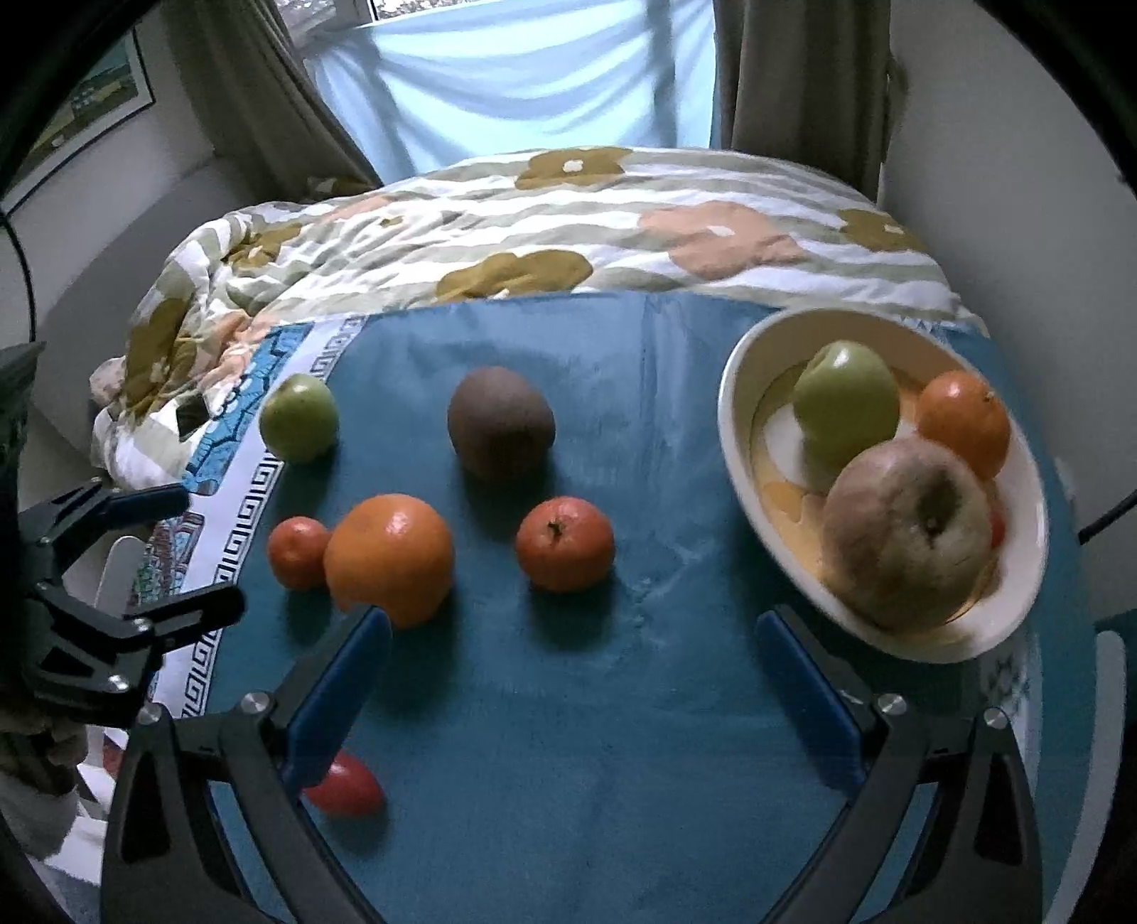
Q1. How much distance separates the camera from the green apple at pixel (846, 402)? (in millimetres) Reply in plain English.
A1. The camera is separated from the green apple at pixel (846, 402) by 156 millimetres.

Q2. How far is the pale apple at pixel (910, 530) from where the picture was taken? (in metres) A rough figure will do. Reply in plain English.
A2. The range from the camera to the pale apple at pixel (910, 530) is 0.11 metres.

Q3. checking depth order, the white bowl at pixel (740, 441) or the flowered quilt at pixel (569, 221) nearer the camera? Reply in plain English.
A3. Of the white bowl at pixel (740, 441) and the flowered quilt at pixel (569, 221), the one in front from the camera's view is the white bowl.

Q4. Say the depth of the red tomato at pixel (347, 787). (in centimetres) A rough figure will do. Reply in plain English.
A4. Measured from the camera, the red tomato at pixel (347, 787) is 12 centimetres away.

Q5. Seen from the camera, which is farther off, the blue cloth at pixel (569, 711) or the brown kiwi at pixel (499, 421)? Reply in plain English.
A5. Ranking the blue cloth at pixel (569, 711) and the brown kiwi at pixel (499, 421) by depth, the farther comes out as the brown kiwi.

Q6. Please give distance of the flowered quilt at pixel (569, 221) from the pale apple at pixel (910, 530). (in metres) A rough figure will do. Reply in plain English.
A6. As the crow flies, the flowered quilt at pixel (569, 221) to the pale apple at pixel (910, 530) is 0.77 metres.

